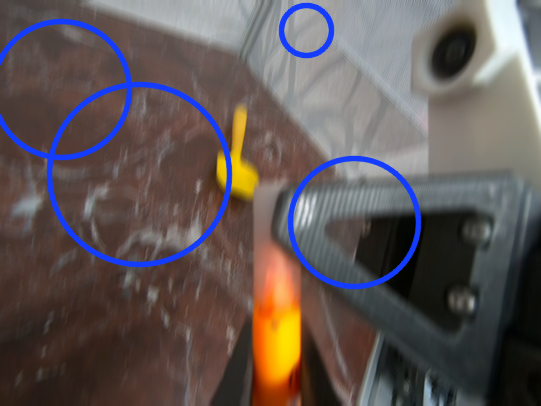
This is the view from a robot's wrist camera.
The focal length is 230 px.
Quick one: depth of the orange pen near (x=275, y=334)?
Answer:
About 6.5 centimetres from the camera.
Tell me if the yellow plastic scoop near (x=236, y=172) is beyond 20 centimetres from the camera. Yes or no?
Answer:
Yes
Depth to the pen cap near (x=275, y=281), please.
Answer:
About 6.6 centimetres from the camera.
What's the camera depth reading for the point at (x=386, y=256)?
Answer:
Around 9.5 centimetres.
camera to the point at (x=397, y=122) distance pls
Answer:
Roughly 56.8 centimetres from the viewpoint.
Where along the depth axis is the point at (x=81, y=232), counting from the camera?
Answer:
20.9 centimetres.
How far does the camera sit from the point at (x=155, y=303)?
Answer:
Looks like 20.7 centimetres.
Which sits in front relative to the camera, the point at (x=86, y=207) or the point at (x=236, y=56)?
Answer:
Closer: the point at (x=86, y=207)
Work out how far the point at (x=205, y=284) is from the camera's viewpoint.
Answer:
Somewhere near 24.1 centimetres.
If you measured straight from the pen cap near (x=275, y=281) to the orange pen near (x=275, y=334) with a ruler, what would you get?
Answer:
About 1.4 centimetres apart.
